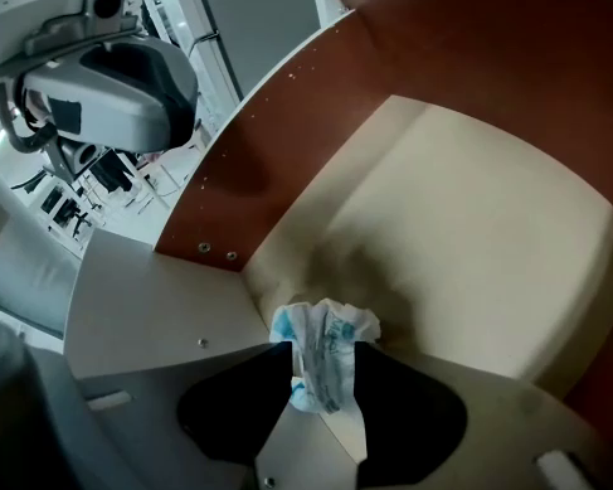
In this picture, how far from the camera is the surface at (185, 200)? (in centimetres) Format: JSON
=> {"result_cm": 14}
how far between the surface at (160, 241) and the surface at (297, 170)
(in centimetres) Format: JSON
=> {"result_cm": 15}
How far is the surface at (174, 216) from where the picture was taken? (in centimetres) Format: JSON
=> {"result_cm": 15}
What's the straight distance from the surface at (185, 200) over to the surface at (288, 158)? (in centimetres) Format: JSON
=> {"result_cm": 10}
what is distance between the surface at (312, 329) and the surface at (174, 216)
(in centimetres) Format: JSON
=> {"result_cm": 14}
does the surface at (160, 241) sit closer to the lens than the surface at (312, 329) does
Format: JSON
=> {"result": false}
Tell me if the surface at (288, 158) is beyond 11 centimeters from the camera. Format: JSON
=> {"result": true}
